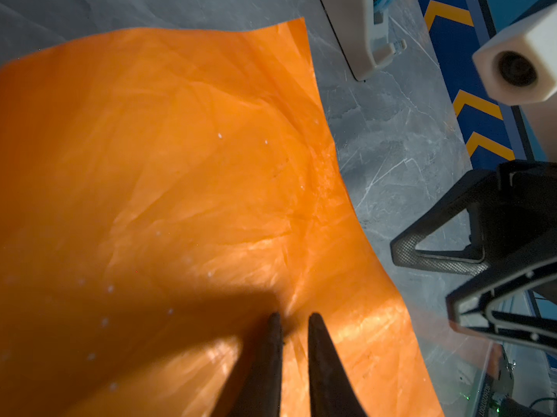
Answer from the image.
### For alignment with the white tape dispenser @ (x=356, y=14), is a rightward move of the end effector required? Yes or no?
Yes.

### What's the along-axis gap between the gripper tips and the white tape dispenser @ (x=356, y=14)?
23.2 centimetres.

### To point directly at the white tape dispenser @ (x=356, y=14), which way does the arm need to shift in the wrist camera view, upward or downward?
Up.

